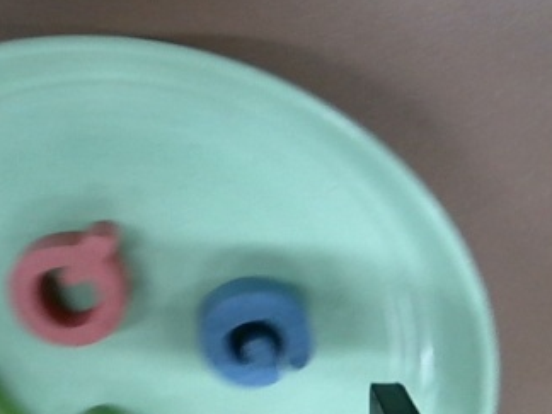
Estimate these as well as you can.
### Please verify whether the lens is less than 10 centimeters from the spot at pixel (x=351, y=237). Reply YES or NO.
NO

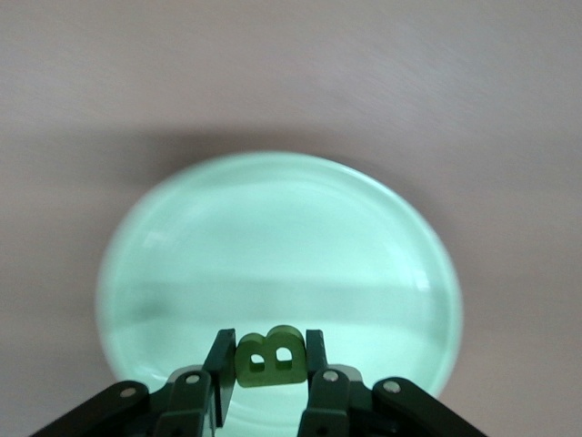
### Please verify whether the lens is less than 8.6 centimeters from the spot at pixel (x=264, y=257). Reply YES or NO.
NO

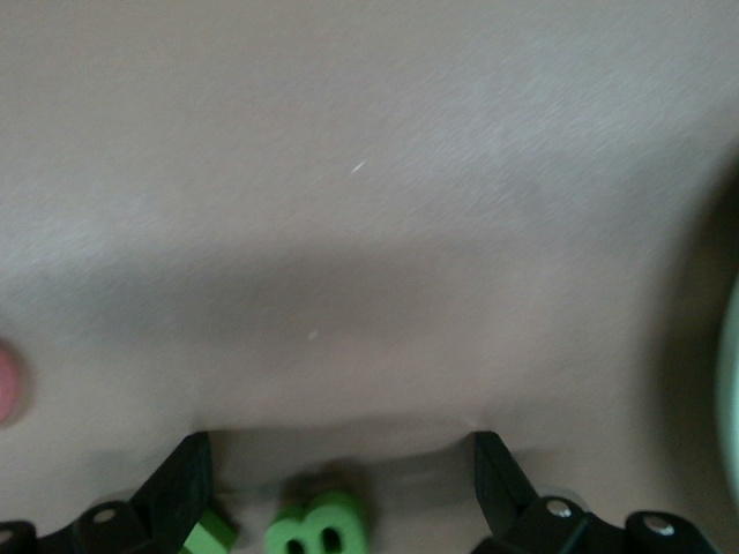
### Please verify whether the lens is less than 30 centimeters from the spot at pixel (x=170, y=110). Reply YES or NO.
YES

